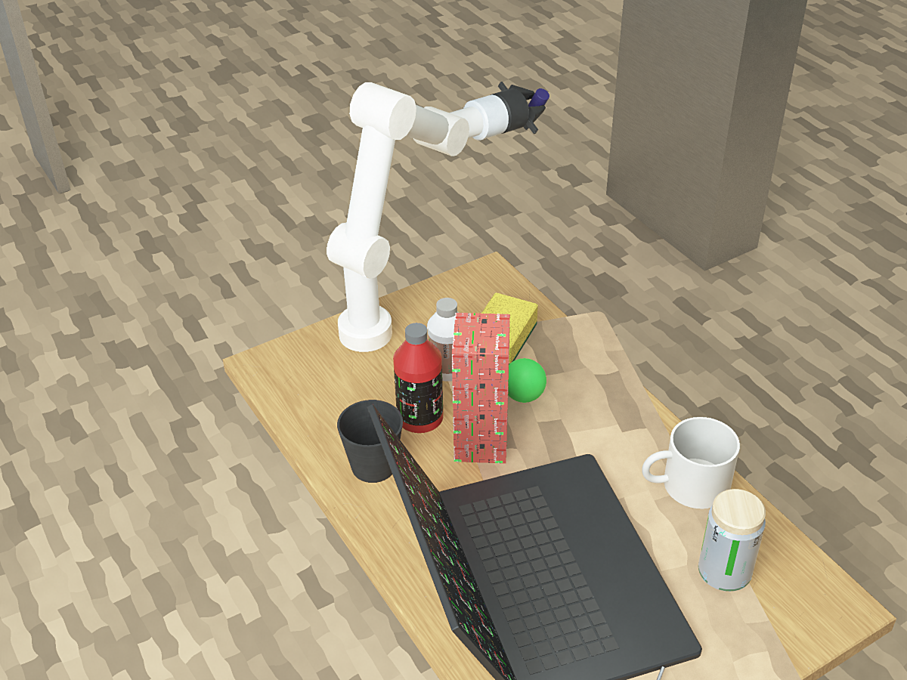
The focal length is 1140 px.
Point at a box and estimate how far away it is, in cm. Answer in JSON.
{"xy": [480, 387], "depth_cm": 147.5}
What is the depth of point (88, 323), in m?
2.924
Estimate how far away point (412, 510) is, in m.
1.252
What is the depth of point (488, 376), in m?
1.462
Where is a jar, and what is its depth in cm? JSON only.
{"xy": [732, 539], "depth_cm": 133.6}
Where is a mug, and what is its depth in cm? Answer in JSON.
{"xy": [700, 449], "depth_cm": 155.2}
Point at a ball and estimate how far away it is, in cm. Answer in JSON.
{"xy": [526, 380], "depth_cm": 161.5}
